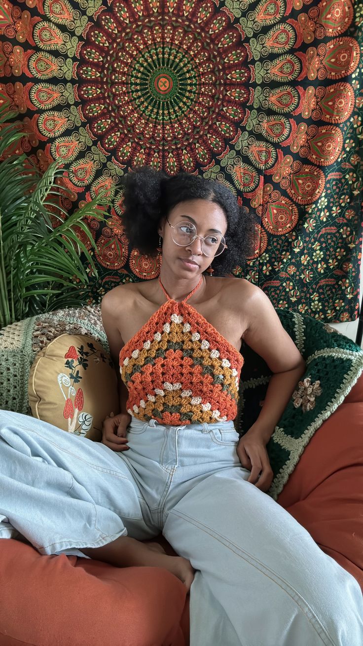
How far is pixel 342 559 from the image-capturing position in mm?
1026

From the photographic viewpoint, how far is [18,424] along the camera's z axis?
1.17 meters

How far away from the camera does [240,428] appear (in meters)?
1.61

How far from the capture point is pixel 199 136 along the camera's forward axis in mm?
1890

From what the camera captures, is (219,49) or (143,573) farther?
(219,49)

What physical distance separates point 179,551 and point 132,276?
121 centimetres

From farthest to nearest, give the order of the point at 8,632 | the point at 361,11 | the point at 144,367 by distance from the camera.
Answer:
the point at 361,11, the point at 144,367, the point at 8,632

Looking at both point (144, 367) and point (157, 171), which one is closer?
point (144, 367)

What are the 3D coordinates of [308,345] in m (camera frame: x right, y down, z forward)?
(0.41, 0.07, 1.51)

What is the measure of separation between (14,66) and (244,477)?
5.63ft

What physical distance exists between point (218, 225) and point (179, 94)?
79 centimetres

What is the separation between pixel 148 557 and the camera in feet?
3.70

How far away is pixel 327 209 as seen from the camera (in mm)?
1917

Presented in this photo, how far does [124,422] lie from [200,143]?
3.76ft

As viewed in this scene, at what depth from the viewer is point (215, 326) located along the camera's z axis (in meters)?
1.37

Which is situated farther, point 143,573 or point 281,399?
point 281,399

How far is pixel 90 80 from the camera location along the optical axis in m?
1.84

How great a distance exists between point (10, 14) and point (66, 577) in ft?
6.22

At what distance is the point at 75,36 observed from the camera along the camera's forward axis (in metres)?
1.79

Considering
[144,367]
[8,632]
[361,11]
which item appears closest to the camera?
[8,632]

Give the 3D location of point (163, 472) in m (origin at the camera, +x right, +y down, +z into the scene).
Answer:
(-0.05, 0.40, 1.26)

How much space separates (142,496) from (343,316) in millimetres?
1207

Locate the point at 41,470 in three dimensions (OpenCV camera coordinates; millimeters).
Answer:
(-326, 341, 1096)
